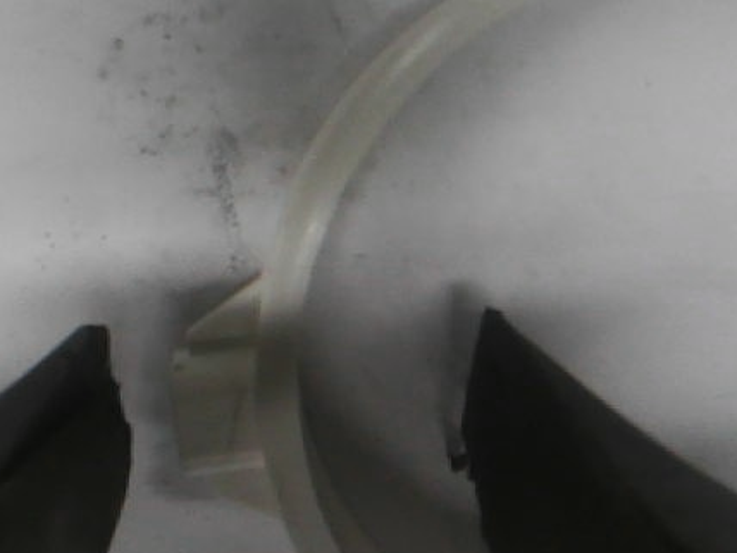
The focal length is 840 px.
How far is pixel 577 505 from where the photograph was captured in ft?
0.298

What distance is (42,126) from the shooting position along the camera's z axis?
0.124 meters

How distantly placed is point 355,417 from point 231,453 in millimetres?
21

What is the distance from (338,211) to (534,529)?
2.11 inches

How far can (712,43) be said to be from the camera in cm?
13.0

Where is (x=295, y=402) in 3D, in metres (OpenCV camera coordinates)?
(-0.011, 0.019, 0.127)

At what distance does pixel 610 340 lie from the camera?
138mm

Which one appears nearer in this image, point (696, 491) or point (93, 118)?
point (696, 491)

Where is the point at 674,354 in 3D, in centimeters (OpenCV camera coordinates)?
(4.8, 1.2, 13.9)

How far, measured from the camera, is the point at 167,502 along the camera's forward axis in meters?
0.137

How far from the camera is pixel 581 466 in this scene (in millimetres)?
90

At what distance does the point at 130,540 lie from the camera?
0.138m

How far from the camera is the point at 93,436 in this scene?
0.339 ft

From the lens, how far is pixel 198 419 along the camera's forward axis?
0.414 feet

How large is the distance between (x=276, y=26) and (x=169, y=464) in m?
0.071

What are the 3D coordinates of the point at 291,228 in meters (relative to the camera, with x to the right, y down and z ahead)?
(-0.012, -0.007, 0.129)

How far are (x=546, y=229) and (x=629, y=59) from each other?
0.094 feet

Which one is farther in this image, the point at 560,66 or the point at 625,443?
the point at 560,66

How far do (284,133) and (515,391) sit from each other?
0.051 metres

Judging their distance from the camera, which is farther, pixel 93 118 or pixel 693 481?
pixel 93 118
